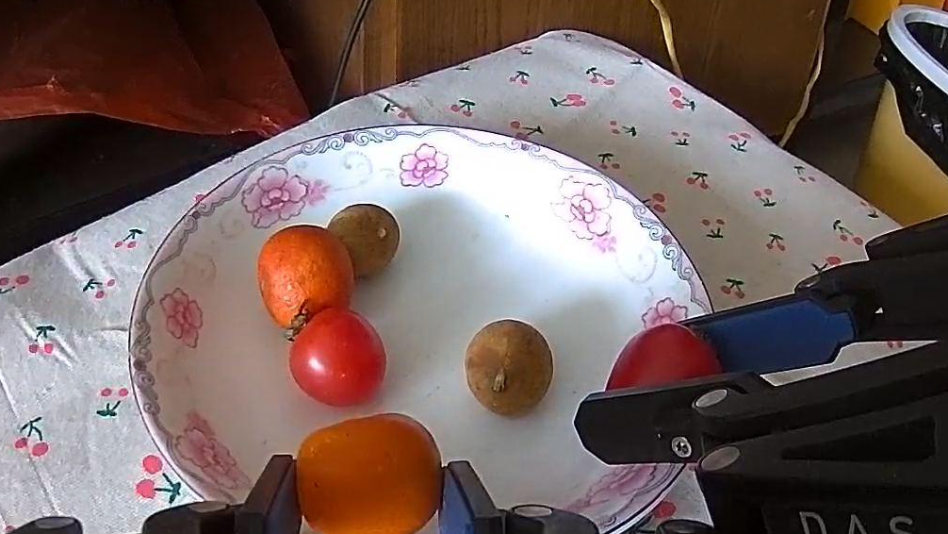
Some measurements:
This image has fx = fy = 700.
**Question:** Give your best guess for how wide the brown fruit at (507, 361) is. I need it in mm. A rough figure will do. Number only.
**Answer:** 28

**Question:** The dark red tomato at (663, 353) or the white floral bowl at (507, 225), which one's closer?
**Answer:** dark red tomato

